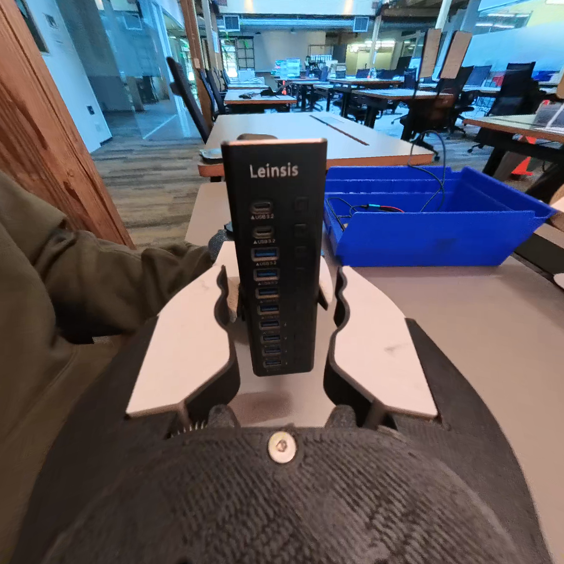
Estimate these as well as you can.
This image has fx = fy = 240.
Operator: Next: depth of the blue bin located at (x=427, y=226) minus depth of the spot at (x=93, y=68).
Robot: -3635 mm.
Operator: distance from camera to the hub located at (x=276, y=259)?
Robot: 140 mm.
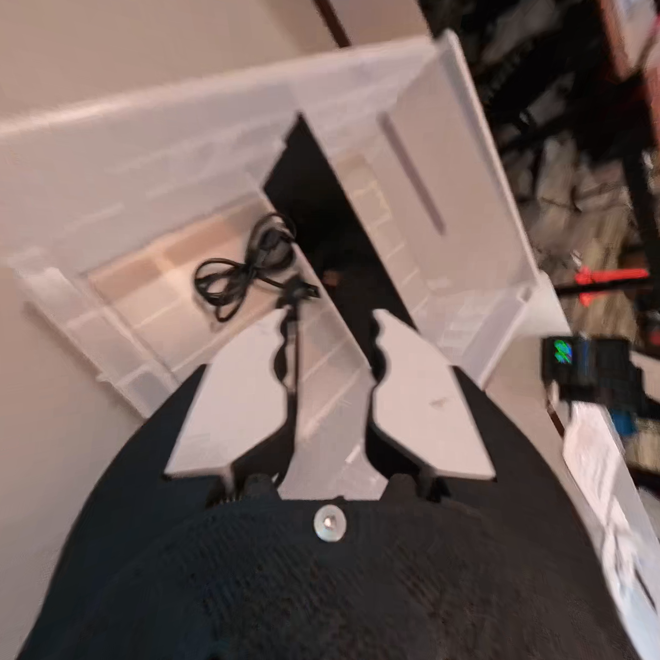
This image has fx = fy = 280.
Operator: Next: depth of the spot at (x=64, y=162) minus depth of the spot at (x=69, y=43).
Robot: -70 mm.
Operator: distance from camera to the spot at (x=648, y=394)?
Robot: 2212 mm.
